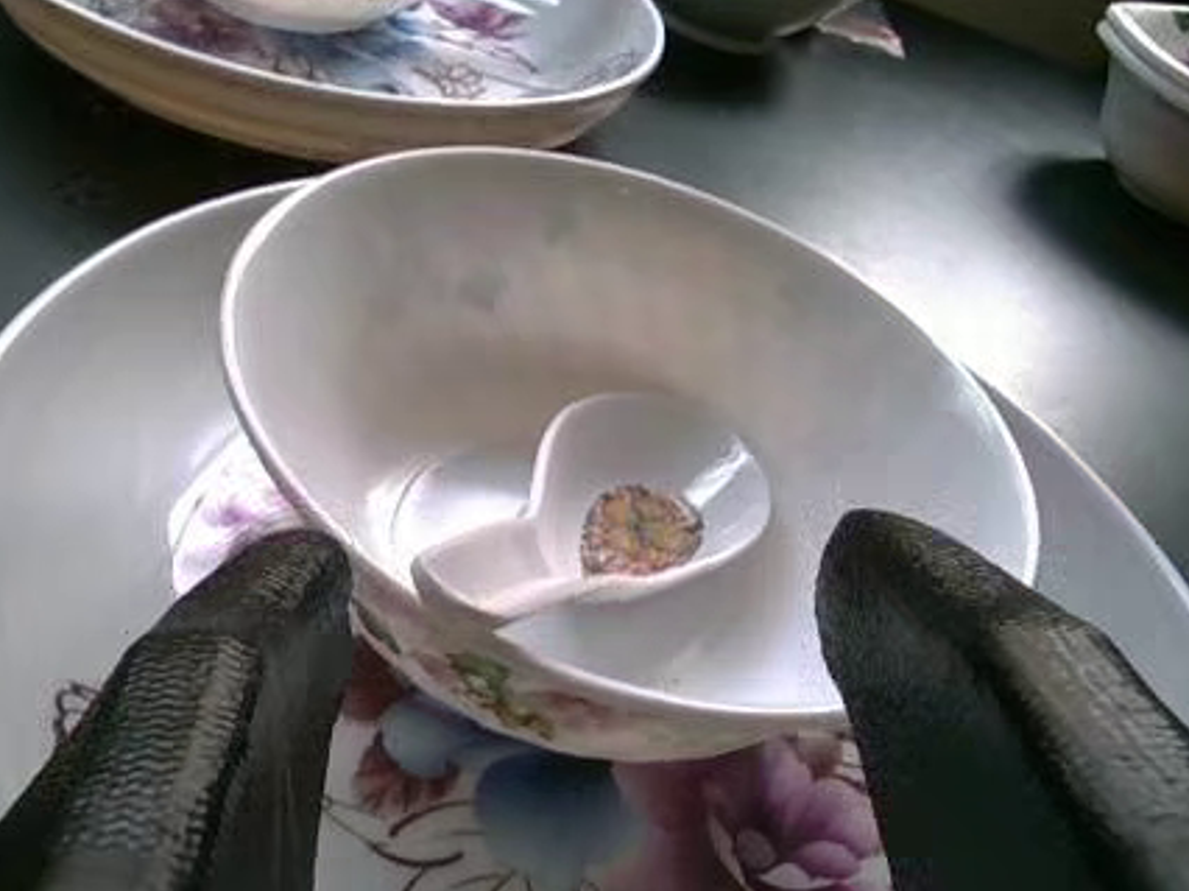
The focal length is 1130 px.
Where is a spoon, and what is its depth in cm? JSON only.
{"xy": [648, 492], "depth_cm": 22.3}
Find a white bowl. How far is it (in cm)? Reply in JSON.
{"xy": [425, 303], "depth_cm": 22.1}
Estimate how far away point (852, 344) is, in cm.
22.2
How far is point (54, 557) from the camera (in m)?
0.173
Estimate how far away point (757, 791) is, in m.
0.190
